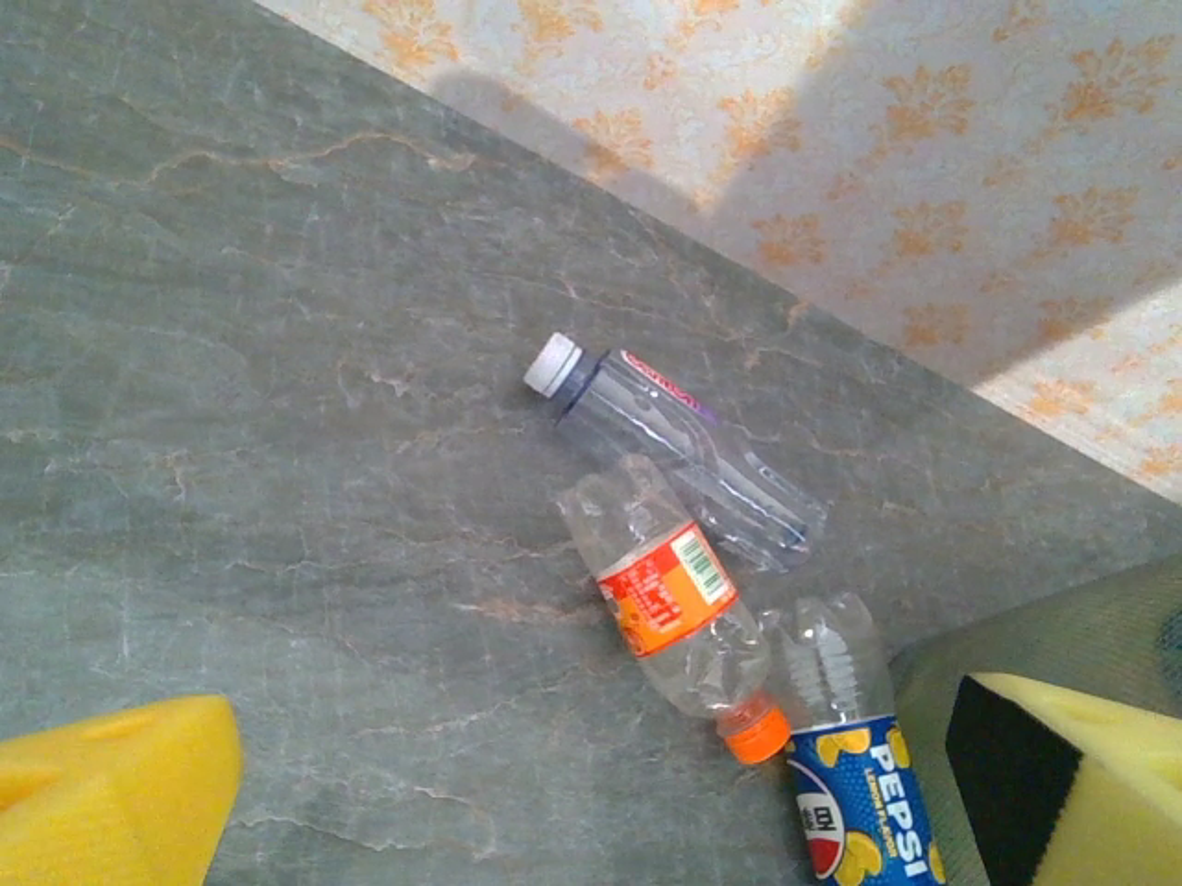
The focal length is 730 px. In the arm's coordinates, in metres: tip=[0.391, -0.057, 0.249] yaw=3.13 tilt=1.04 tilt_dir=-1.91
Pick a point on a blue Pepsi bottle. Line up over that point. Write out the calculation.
Blue Pepsi bottle: pixel (854, 776)
Going straight down, the gripper lands at: (304, 798)
Gap right in the image ≈ 0.233 m
Gap up in the image ≈ 0.013 m
Image right, in the arm's axes = (cos(yaw), sin(yaw)) = (cos(3.13), sin(3.13)) = (-1.000, 0.012)
Image up, in the arm's axes = (-sin(yaw), cos(yaw)) = (-0.012, -1.000)
Move = gap right × image right + gap up × image up = 0.233 × (-1.000, 0.012) + 0.013 × (-0.012, -1.000) = (-0.233, -0.010) m
Target = tip + move = (0.391, -0.057) + (-0.233, -0.010) = (0.158, -0.067) m
Distance to move = √((-0.233)² + (-0.010)²) = 0.233 m
Lined up to begin with (within 0.02 m)? 0.233 ≥ 0.02, so no
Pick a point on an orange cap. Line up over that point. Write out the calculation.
Orange cap: pixel (754, 731)
Going straight down, the gripper lands at: (304, 798)
Gap right in the image ≈ 0.192 m
Gap up in the image ≈ 0.031 m
Image right, in the arm's axes = (cos(yaw), sin(yaw)) = (cos(3.13), sin(3.13)) = (-1.000, 0.012)
Image up, in the arm's axes = (-sin(yaw), cos(yaw)) = (-0.012, -1.000)
Move = gap right × image right + gap up × image up = 0.192 × (-1.000, 0.012) + 0.031 × (-0.012, -1.000) = (-0.192, -0.029) m
Target = tip + move = (0.391, -0.057) + (-0.192, -0.029) = (0.199, -0.086) m
Distance to move = √((-0.192)² + (-0.029)²) = 0.194 m
Lined up to begin with (within 0.02 m)? 0.194 ≥ 0.02, so no
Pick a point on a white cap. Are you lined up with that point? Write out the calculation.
White cap: pixel (553, 366)
Going straight down, the gripper lands at: (304, 798)
Gap right in the image ≈ 0.081 m
Gap up in the image ≈ 0.200 m
Image right, in the arm's axes = (cos(yaw), sin(yaw)) = (cos(3.13), sin(3.13)) = (-1.000, 0.012)
Image up, in the arm's axes = (-sin(yaw), cos(yaw)) = (-0.012, -1.000)
Move = gap right × image right + gap up × image up = 0.081 × (-1.000, 0.012) + 0.200 × (-0.012, -1.000) = (-0.083, -0.199) m
Target = tip + move = (0.391, -0.057) + (-0.083, -0.199) = (0.308, -0.256) m
Distance to move = √((-0.083)² + (-0.199)²) = 0.216 m
Lined up (within 0.02 m)? 0.216 ≥ 0.02, so no
